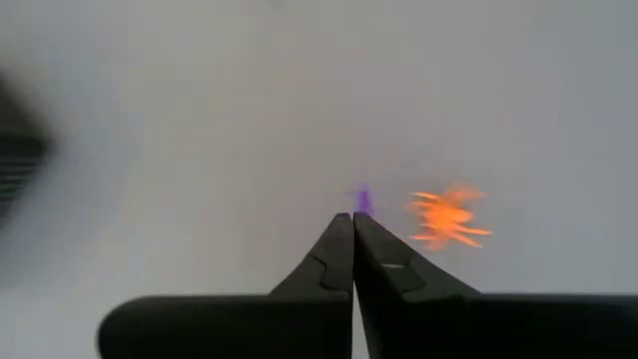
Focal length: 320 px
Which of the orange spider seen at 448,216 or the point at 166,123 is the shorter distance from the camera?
orange spider seen at 448,216
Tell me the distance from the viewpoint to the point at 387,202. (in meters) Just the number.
0.154
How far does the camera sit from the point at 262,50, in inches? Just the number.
6.6
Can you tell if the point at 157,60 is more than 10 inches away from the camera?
No
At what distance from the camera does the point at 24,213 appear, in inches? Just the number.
7.9
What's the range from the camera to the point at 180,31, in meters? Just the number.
0.179
